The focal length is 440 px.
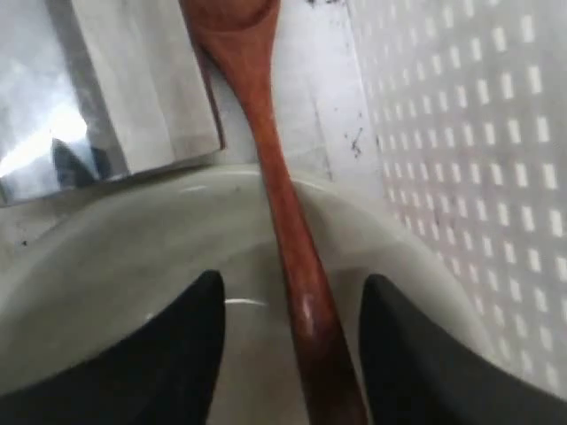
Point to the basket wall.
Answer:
[469, 133]

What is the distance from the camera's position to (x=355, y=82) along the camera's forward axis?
0.158 m

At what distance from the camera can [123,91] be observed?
95 mm

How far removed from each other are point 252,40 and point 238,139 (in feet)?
0.111

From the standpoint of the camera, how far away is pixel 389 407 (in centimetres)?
8.8

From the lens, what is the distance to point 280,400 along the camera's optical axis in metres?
0.153

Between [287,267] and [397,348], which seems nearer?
[397,348]

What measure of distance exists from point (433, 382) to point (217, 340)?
0.052 metres

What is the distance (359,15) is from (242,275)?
97 millimetres

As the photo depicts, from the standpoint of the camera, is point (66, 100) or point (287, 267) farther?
point (287, 267)

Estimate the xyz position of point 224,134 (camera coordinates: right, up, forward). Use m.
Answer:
(-0.020, 0.020, 0.146)

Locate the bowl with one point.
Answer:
[125,240]

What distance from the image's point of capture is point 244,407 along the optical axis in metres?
0.151

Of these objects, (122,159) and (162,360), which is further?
(122,159)

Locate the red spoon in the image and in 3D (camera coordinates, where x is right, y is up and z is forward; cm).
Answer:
[267,150], at (-0.4, 1.2, 12.3)

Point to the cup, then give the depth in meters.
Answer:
[107, 88], 0.095 meters

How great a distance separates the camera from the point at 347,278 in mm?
137

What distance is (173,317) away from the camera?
0.089 meters

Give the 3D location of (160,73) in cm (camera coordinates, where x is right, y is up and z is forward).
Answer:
(-2.7, 2.7, 9.8)

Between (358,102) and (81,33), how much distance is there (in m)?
0.096

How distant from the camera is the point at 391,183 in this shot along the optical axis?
0.157 metres
